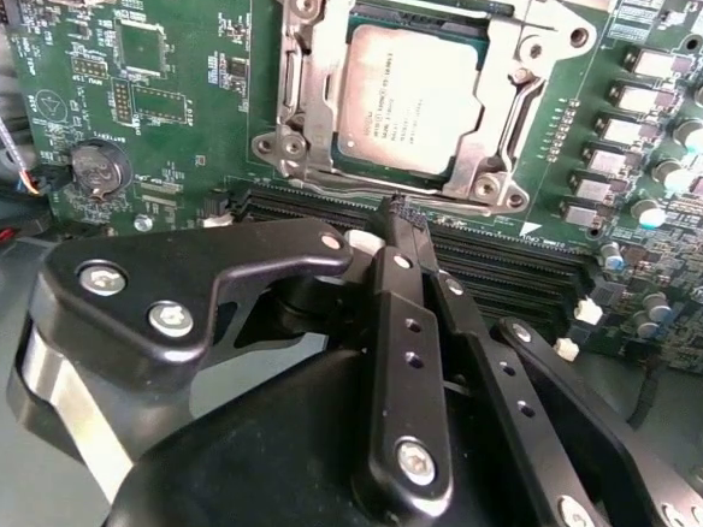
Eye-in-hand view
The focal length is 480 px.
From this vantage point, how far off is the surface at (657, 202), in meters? The camera is 0.162 m from the surface at (657, 202).
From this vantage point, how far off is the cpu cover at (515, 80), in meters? The camera is 0.146 m from the cpu cover at (515, 80).
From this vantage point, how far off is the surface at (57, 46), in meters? The camera is 0.168 m from the surface at (57, 46).
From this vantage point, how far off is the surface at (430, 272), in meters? The camera is 0.129 m from the surface at (430, 272).
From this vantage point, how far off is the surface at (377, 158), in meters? The camera is 0.162 m from the surface at (377, 158).
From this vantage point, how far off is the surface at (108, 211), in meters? The camera is 0.207 m from the surface at (108, 211).
